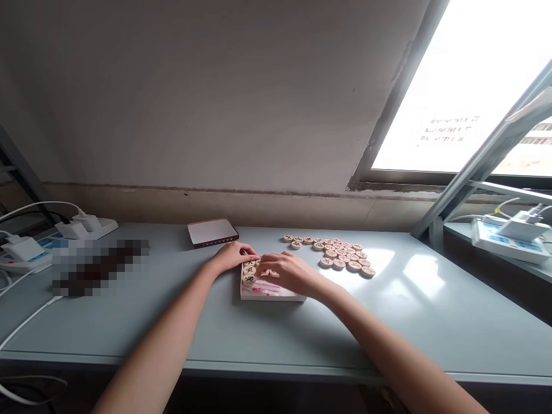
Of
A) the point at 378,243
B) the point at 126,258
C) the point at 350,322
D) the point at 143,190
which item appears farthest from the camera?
the point at 378,243

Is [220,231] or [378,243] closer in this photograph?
[220,231]

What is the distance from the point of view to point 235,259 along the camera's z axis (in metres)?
0.35

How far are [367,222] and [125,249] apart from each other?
2.368ft

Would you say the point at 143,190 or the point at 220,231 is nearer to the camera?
the point at 220,231

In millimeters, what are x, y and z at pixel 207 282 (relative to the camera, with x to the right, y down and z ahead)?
(-118, 171, 291)

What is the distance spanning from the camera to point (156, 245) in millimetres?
416

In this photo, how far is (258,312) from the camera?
0.995 ft

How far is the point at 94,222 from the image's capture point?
40.3 centimetres

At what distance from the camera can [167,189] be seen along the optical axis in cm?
54.0

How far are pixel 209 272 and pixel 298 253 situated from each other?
23.7cm

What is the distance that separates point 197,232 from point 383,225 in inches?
23.74

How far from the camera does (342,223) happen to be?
0.67 metres

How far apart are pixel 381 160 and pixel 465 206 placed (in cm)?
584.3

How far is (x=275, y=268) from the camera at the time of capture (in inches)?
12.24

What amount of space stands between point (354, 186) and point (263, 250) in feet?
1.26

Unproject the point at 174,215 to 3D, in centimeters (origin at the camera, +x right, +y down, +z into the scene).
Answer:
(-36.8, 3.9, 60.0)

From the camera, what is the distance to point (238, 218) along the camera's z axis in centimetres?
63.1

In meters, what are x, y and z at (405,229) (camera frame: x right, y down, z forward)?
(0.418, 0.097, 0.674)

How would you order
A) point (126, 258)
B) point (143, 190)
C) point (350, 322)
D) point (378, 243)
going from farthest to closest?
point (378, 243) > point (143, 190) > point (126, 258) > point (350, 322)

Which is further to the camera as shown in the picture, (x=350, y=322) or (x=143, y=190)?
(x=143, y=190)

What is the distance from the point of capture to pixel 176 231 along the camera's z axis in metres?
0.48

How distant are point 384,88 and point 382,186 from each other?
1.082ft
